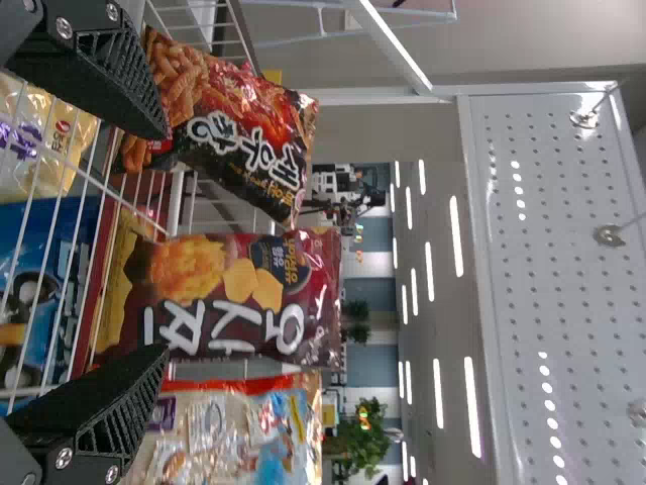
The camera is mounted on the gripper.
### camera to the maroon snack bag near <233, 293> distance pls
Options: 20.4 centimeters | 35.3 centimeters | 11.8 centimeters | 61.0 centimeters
35.3 centimeters

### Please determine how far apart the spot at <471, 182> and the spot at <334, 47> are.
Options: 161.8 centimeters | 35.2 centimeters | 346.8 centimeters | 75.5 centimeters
161.8 centimeters

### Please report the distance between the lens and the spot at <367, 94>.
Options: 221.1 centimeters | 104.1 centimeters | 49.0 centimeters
49.0 centimeters

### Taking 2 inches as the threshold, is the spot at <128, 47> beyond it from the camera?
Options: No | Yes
Yes

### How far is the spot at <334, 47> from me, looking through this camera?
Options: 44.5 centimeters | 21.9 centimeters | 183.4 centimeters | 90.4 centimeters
183.4 centimeters

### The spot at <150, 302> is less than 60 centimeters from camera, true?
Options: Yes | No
Yes

